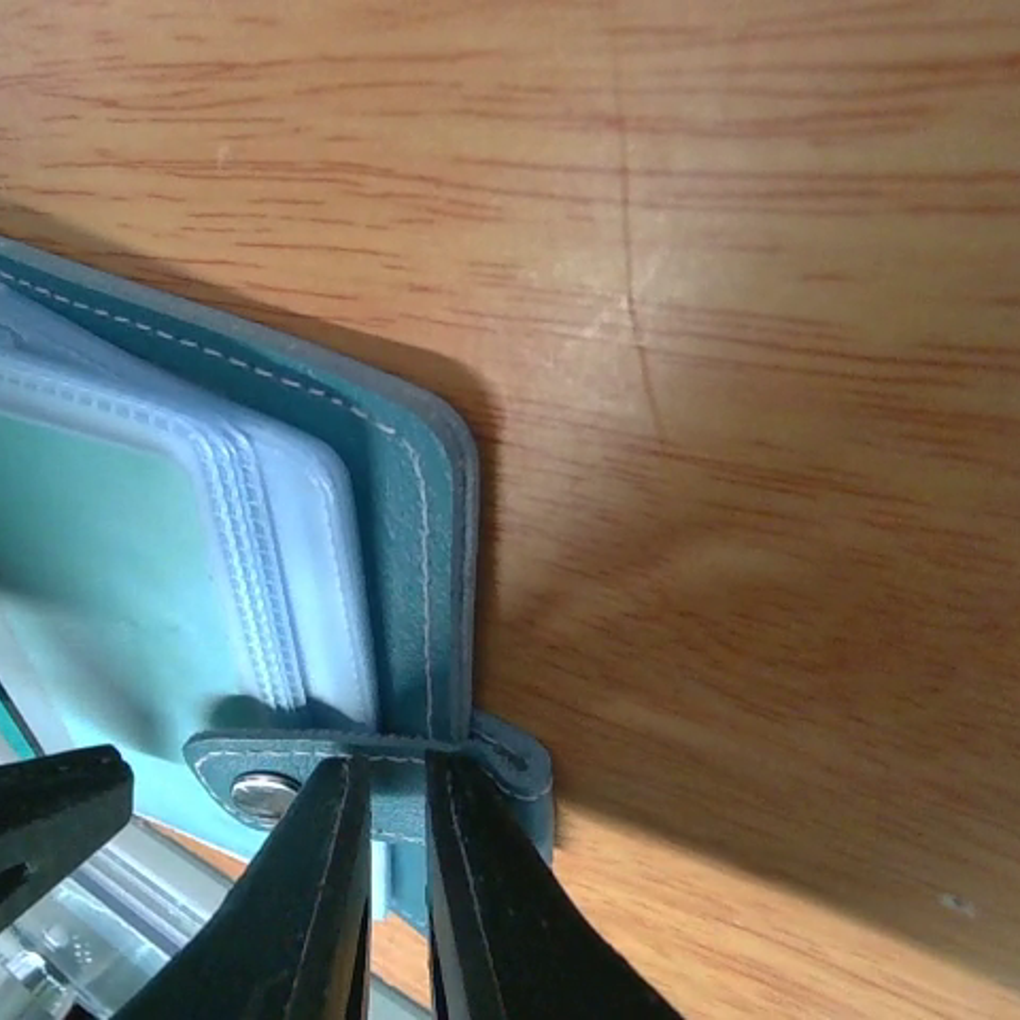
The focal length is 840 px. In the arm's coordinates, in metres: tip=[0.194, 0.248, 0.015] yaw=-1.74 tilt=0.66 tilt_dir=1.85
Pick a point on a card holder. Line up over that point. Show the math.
Card holder: at (423, 534)
Going straight down, the gripper lands at: (398, 800)
Gap right in the picture ≈ 0.000 m
Gap up in the picture ≈ 0.040 m
Picture right, in the arm's axes = (cos(yaw), sin(yaw)) = (cos(-1.74), sin(-1.74)) = (-0.168, -0.986)
Picture up, in the arm's axes = (-sin(yaw), cos(yaw)) = (0.986, -0.168)
Move = gap right × picture right + gap up × picture up = 0.000 × (-0.168, -0.986) + 0.040 × (0.986, -0.168) = (0.039, -0.007) m
Target = tip + move = (0.194, 0.248) + (0.039, -0.007) = (0.233, 0.241) m
Distance to move = √(0.039² + (-0.007)²) = 0.040 m
Lined up already (within 0.02 m)? 0.040 ≥ 0.02, so no
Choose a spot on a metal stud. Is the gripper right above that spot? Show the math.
Metal stud: at (264, 795)
Going straight down, the gripper lands at: (398, 800)
Gap right in the picture ≈ -0.014 m
Gap up in the picture ≈ -0.004 m
Picture right, in the arm's axes = (cos(yaw), sin(yaw)) = (cos(-1.74), sin(-1.74)) = (-0.168, -0.986)
Picture up, in the arm's axes = (-sin(yaw), cos(yaw)) = (0.986, -0.168)
Move = gap right × picture right + gap up × picture up = -0.014 × (-0.168, -0.986) + (-0.004) × (0.986, -0.168) = (-0.002, 0.014) m
Target = tip + move = (0.194, 0.248) + (-0.002, 0.014) = (0.192, 0.262) m
Distance to move = √((-0.002)² + 0.014²) = 0.014 m
Lined up (within 0.02 m)? 0.014 < 0.02, so yes
